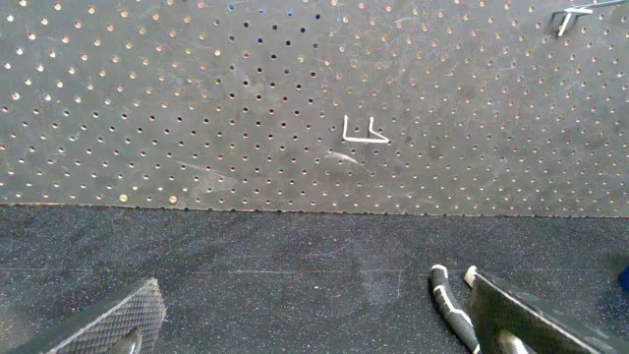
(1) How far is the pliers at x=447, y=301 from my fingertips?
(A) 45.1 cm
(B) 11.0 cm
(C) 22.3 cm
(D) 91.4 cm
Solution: (C)
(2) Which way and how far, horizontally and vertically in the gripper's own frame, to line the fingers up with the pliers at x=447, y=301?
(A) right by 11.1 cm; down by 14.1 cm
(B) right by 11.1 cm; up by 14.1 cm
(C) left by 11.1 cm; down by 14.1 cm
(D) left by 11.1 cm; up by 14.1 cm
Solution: (A)
